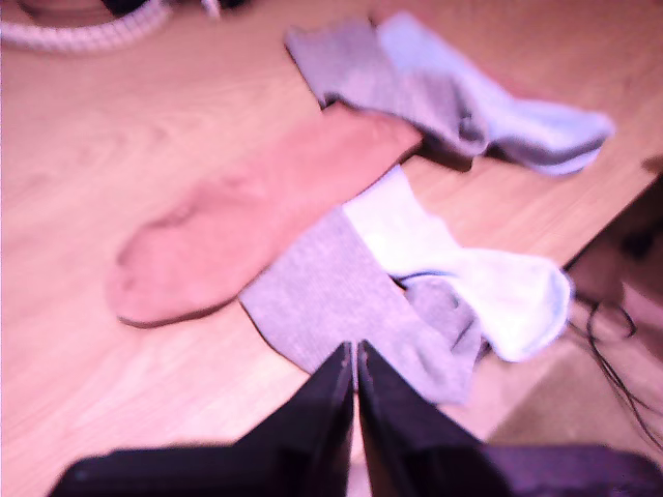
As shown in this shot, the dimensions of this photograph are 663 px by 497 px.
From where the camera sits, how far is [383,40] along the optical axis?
1.556 ft

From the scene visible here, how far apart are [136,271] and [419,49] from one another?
0.327m

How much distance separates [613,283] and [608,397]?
0.085 metres

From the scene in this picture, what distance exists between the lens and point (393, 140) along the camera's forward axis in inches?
15.52

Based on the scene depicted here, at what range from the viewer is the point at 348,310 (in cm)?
30.5

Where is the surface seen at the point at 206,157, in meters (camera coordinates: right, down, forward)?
(-0.107, -0.078, 0.381)

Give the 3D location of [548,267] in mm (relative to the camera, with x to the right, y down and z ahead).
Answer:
(148, 10, 332)

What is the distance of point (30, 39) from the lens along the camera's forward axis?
45.9cm

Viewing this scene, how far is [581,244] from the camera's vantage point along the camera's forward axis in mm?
345

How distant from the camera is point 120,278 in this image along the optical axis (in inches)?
12.34

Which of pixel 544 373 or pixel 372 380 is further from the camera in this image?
pixel 544 373

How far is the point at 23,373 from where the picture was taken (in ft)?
0.899

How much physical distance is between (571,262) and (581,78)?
0.231 meters

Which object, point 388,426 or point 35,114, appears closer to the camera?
point 388,426

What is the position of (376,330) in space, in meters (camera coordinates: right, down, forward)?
(0.024, 0.048, 0.296)

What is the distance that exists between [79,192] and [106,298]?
102mm

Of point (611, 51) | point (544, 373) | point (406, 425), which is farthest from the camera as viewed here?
point (611, 51)

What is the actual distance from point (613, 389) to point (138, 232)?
329 mm

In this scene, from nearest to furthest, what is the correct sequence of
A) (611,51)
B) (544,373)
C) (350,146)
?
(544,373)
(350,146)
(611,51)

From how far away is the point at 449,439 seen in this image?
0.264ft

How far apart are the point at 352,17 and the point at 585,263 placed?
358 millimetres

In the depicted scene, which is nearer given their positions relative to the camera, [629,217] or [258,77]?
[629,217]

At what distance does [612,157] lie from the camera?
39.9 cm
